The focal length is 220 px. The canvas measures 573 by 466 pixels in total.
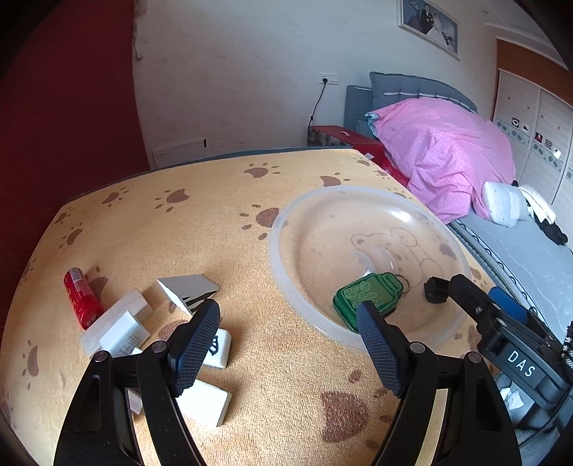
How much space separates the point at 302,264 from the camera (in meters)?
0.23

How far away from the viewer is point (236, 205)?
0.979ft

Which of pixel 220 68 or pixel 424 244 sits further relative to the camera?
pixel 220 68

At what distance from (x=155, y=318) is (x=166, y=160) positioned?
60.93 inches

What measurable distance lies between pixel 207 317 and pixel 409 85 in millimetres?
1995

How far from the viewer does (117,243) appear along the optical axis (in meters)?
0.24

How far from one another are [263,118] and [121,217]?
1.39m

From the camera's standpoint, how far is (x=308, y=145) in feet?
5.00

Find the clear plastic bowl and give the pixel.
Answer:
[287,287]

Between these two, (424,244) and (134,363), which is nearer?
(134,363)

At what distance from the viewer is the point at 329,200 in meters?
0.28

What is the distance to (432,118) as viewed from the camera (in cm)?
98.6

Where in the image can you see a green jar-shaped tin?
[367,296]

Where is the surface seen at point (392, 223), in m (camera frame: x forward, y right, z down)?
(0.281, 0.146, -0.028)

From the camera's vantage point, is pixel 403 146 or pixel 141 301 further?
pixel 403 146

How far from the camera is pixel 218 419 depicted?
0.11m

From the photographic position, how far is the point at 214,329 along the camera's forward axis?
100 mm

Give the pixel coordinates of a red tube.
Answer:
[80, 298]

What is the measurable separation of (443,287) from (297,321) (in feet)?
0.50

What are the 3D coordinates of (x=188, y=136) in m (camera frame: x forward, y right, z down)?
(1.304, -0.688, -0.751)
